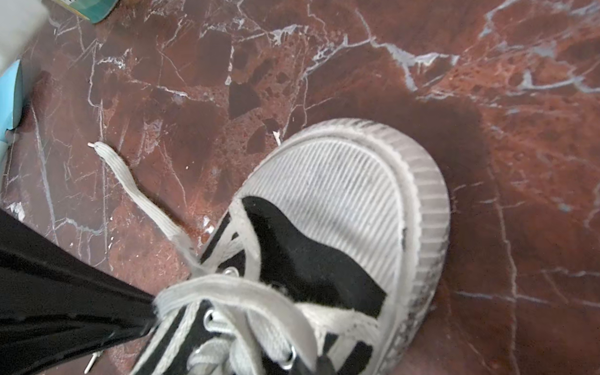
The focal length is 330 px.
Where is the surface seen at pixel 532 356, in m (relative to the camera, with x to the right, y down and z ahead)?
(0.080, 0.054, 0.111)

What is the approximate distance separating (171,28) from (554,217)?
0.29 metres

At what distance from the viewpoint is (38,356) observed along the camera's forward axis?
123 mm

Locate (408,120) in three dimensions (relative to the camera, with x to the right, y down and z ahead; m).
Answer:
(0.051, -0.029, 0.150)

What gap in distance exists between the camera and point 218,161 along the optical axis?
212 mm

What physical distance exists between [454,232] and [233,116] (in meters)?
0.15

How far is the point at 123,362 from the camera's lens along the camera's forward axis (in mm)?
222

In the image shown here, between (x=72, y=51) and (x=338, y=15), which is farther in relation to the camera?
(x=72, y=51)

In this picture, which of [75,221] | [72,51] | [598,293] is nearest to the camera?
[598,293]

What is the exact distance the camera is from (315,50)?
0.617 feet

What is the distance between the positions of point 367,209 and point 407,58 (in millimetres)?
86

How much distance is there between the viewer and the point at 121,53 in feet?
1.02

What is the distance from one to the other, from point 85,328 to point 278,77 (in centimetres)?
15.1

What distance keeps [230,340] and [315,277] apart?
3.8cm

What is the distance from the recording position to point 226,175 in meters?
0.21

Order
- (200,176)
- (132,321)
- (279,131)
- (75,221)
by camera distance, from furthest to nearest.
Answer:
(75,221) > (200,176) > (279,131) > (132,321)

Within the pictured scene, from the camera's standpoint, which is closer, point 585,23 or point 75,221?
point 585,23

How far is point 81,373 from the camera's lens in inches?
9.59

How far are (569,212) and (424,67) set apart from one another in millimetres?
81

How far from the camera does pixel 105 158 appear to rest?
0.905 feet

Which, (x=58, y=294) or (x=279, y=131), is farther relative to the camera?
(x=279, y=131)

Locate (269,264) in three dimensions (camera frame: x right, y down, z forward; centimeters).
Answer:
(-1.2, 2.9, 13.1)

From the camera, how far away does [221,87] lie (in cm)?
22.6
